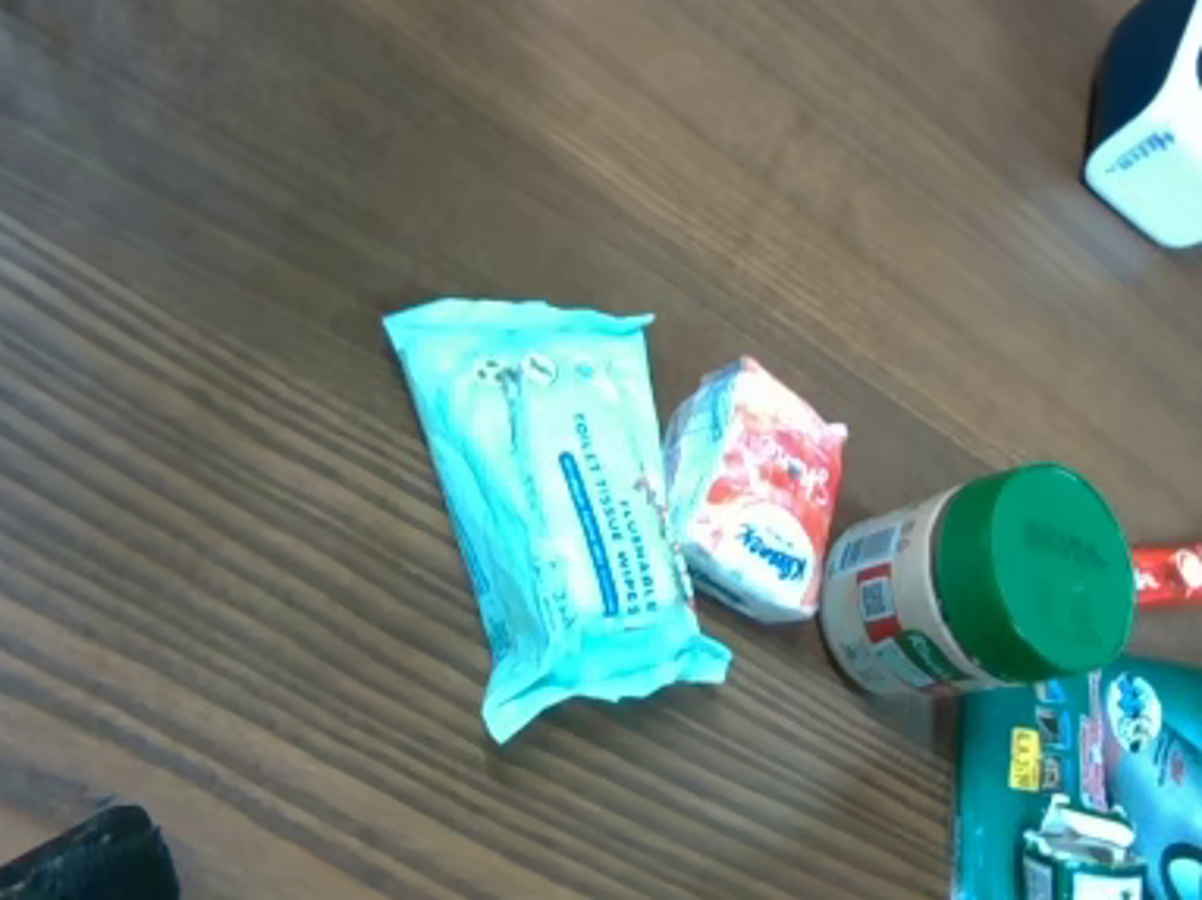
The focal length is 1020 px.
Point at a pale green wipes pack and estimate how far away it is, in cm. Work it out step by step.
Pixel: (528, 371)
Endpoints: (513, 305), (611, 698)
Apparent span = sqrt((611 - 513)^2 + (698 - 305)^2) = 405 px
Physical span: about 11.9 cm
Distance from the camera = focal length * physical span / apparent span = 1020 * 11.9 / 405 = 30.0 cm
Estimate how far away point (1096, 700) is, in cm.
39.9
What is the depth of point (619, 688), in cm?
28.5
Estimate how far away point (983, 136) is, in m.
0.488
